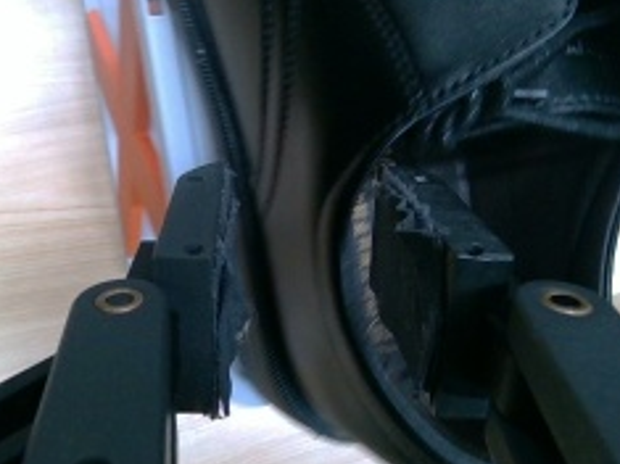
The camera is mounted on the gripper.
[request] So how far away from us is the surface at 51,106 in this picture? (in cm) Just the number.
[reply] 32
[request] If you measured from the camera, would the surface at 531,315 or the surface at 341,452 be closer?
[reply] surface at 531,315
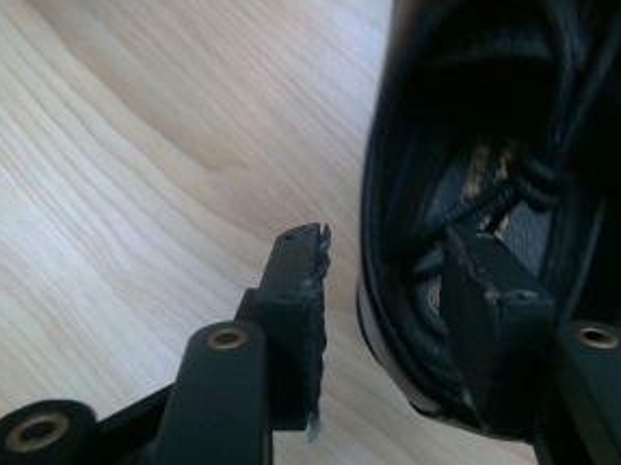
[request] So how far away from us is the surface at 68,284 in this picture? (in cm) Just the number.
[reply] 23
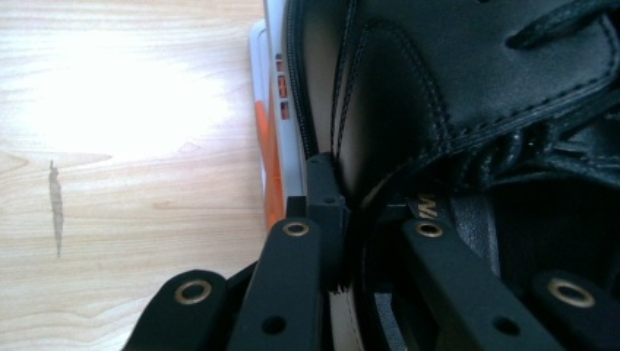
[request] So how far away from us is the surface at 275,261 in this picture? (in cm) Just the number.
[reply] 7
